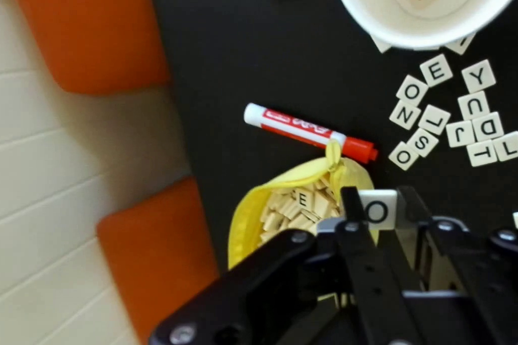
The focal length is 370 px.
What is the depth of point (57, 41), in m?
0.452
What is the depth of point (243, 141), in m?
0.360
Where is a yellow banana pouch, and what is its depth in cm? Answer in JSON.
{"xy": [334, 170], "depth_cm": 28.3}
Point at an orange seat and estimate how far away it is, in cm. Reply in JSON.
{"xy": [90, 18], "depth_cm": 44.5}
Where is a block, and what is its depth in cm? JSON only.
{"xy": [479, 77], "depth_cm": 27.3}
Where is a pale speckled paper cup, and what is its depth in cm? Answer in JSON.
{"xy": [423, 26], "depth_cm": 19.7}
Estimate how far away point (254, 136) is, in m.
0.354
